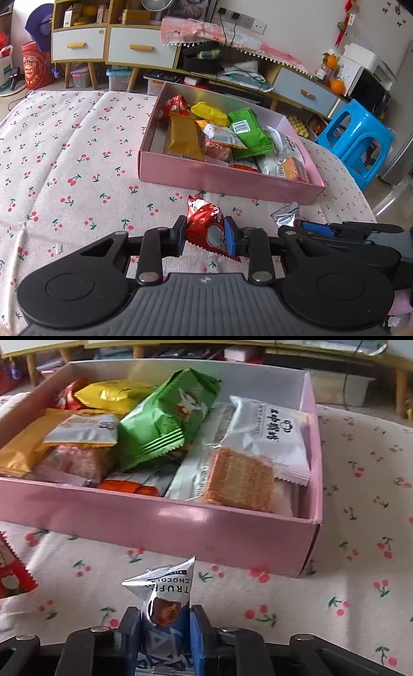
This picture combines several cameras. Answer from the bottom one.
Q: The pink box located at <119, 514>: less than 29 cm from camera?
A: Yes
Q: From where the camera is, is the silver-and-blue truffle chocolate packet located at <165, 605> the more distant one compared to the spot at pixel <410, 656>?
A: No
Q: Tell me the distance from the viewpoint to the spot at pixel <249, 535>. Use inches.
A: 6.9
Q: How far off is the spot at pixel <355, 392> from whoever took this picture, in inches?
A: 37.5
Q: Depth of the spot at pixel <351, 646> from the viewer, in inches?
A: 6.2
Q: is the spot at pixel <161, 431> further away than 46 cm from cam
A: No
